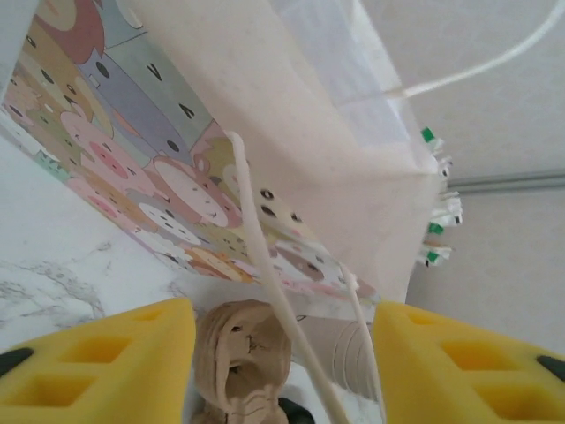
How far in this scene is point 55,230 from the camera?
30.7 cm

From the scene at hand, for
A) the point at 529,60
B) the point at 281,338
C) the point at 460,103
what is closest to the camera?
the point at 281,338

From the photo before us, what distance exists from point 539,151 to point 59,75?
2.673ft

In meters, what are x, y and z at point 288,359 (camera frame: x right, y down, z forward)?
(0.008, 0.171, 0.395)

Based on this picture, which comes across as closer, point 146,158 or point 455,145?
point 146,158

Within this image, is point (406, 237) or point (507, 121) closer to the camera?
point (406, 237)

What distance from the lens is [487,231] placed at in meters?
0.78

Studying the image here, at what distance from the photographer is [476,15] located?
18.59 inches

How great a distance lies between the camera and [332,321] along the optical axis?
44.7 cm

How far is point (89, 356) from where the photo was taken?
0.225 ft

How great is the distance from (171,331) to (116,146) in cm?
13.1

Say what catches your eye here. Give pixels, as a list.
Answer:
- handle (279, 301)

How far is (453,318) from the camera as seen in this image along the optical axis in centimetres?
74.6

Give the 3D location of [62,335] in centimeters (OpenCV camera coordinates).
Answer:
(-4.5, 2.5, 7.0)

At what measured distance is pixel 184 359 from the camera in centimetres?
8.3

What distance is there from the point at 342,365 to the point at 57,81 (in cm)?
38.3

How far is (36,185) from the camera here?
0.30m

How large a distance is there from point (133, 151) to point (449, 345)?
0.510 feet
